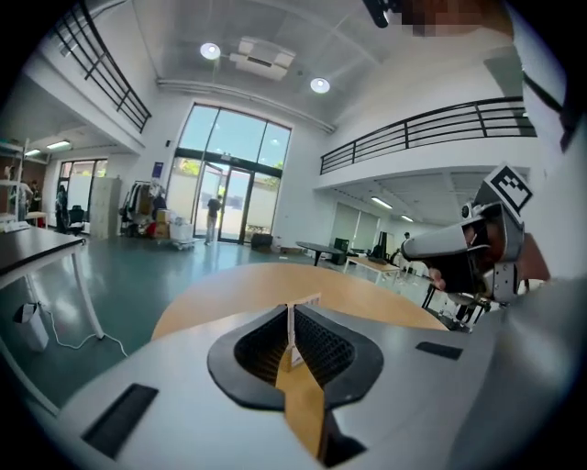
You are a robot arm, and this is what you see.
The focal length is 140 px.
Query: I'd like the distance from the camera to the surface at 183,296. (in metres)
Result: It's 0.342 metres away.
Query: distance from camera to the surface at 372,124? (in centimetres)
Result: Roughly 254.6 centimetres from the viewpoint.
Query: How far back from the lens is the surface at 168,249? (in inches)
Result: That's 96.3 inches.
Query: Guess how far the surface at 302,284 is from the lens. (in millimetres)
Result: Looks like 594 millimetres.
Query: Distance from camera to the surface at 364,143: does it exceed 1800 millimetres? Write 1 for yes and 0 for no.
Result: 1
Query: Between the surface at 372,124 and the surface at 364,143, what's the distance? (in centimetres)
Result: Close to 58.5 centimetres.
